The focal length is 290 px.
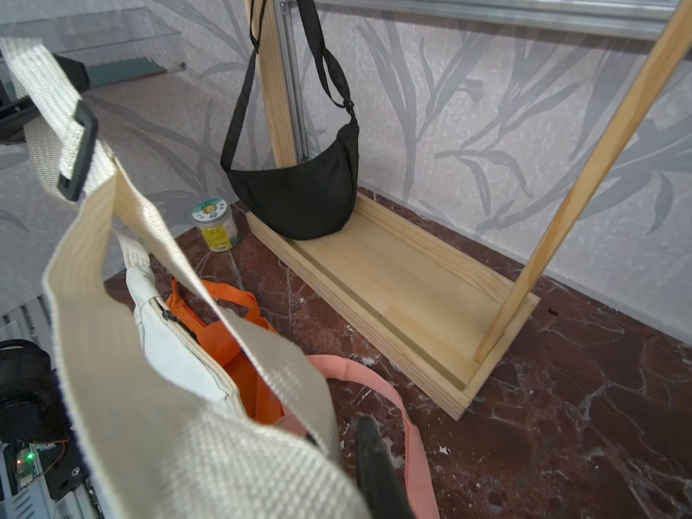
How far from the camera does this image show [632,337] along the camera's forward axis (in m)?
0.506

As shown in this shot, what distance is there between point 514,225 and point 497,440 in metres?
0.404

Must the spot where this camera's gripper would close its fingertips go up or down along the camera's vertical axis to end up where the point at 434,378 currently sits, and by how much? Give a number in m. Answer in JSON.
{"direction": "down", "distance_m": 0.107}

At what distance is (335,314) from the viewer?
0.554m

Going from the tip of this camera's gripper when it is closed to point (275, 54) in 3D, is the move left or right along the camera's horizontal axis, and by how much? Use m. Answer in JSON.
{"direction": "left", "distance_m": 0.125}

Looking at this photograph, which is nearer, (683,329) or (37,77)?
(37,77)

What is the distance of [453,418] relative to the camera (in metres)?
0.432

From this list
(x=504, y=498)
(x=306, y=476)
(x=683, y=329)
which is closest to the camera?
(x=306, y=476)

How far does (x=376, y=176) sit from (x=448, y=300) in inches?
15.96

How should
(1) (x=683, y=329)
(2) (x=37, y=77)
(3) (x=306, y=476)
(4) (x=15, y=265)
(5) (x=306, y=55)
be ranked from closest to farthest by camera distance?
1. (3) (x=306, y=476)
2. (2) (x=37, y=77)
3. (1) (x=683, y=329)
4. (4) (x=15, y=265)
5. (5) (x=306, y=55)

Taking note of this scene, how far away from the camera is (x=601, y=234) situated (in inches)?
21.01

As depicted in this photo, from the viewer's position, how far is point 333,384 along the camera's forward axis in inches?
18.48

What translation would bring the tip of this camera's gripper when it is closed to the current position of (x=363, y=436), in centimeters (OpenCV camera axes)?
(0.6, -0.5, -1.3)

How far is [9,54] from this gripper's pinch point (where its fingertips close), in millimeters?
307

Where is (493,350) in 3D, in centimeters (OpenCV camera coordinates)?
(22.2, 12.8, 44.3)

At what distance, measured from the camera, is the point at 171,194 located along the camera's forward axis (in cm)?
72.2

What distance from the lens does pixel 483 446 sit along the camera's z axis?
41.0 cm

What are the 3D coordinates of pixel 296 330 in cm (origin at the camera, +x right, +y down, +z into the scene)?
(-9.2, 12.2, 53.5)

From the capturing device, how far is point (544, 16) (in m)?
0.412

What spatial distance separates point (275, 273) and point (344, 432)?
32.3cm

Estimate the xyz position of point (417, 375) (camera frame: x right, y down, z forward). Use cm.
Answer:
(10.9, 16.5, 44.6)

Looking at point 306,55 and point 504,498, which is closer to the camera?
point 504,498

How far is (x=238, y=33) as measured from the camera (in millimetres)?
680

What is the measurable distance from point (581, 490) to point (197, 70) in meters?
0.961

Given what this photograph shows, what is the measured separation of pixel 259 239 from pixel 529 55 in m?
0.601

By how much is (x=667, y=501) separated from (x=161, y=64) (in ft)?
3.122

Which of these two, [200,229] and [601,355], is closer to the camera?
[601,355]
